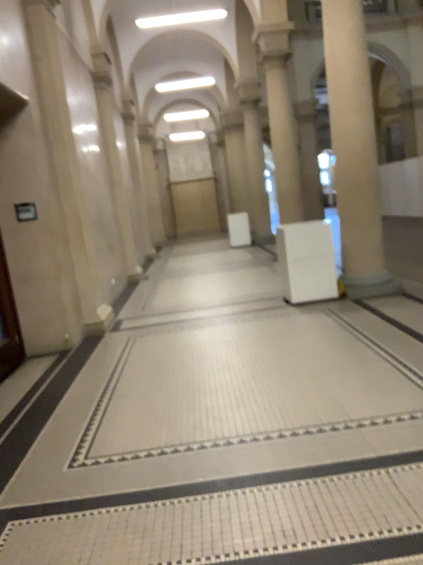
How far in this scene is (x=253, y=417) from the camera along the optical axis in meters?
3.13

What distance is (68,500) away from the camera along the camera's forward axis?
8.11 feet

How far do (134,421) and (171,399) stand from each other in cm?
39

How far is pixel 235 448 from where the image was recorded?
2.78m

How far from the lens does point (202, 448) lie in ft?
9.28

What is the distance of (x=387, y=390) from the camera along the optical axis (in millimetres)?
3240

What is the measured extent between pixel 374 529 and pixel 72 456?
5.90ft

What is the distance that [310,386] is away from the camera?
3496 mm

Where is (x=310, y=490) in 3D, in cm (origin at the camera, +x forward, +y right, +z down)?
(230, 47, 100)

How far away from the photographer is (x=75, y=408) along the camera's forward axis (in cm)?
368

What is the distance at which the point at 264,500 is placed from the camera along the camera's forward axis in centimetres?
226

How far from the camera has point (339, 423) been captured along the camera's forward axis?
2877mm

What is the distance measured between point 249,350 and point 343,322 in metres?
1.17

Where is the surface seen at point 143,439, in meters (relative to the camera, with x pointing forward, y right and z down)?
(3.04, -0.44, 1.01)

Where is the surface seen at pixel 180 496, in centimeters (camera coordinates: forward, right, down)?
(238, -16, 108)

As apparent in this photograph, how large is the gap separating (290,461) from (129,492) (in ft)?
2.82
